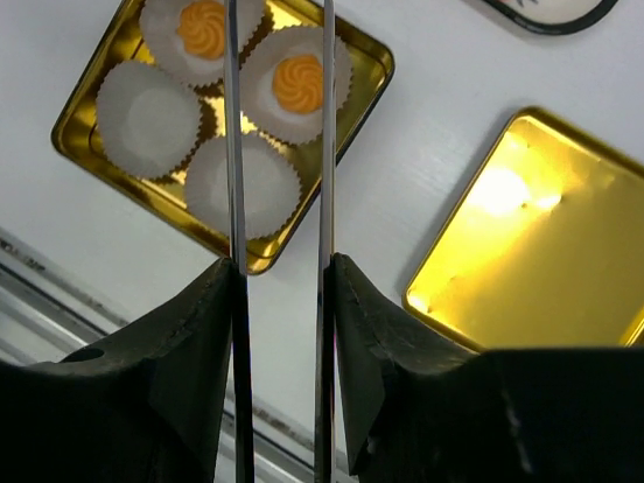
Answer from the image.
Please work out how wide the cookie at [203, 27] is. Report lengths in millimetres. It's about 33 mm across.
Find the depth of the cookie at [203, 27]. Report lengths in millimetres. Somewhere near 321 mm.
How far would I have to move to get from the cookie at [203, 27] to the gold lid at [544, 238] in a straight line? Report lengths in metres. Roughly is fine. 0.29 m
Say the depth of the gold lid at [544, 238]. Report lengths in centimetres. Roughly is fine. Roughly 33 cm.
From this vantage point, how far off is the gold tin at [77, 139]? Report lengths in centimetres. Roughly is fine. Maybe 31 cm.
